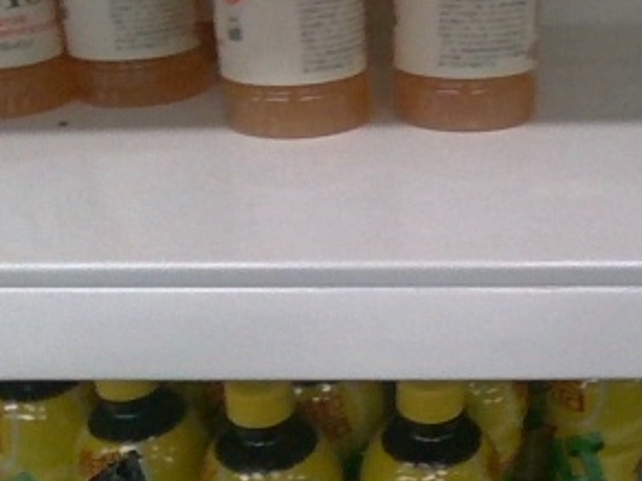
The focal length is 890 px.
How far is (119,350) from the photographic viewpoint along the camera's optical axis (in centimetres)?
28.0

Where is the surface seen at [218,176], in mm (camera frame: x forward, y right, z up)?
(342, -38, 23)

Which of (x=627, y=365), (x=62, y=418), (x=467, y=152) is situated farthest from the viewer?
(x=62, y=418)

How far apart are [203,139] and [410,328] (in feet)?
0.503

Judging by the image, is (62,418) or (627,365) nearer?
(627,365)

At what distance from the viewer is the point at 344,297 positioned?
265mm

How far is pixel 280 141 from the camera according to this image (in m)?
0.374

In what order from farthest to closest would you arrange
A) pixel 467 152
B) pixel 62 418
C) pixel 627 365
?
pixel 62 418, pixel 467 152, pixel 627 365

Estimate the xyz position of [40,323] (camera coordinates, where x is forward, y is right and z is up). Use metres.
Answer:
(0.279, -0.084, -0.026)

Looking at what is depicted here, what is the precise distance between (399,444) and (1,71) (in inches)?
9.55

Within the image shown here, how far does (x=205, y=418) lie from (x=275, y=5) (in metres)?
0.206

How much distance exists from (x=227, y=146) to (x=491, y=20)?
0.389 ft

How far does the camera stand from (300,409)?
0.447 metres

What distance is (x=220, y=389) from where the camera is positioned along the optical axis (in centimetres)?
45.7

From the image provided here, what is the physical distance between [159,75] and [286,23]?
96 mm

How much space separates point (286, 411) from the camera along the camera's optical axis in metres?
0.391

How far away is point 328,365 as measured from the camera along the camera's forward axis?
27.3 cm

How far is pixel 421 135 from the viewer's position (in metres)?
0.375

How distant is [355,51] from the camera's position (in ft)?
1.224

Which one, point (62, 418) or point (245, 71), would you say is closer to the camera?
point (245, 71)

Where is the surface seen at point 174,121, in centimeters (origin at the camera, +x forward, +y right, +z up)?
(40.4, -6.3, 5.2)

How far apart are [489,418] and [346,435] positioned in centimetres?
7.4
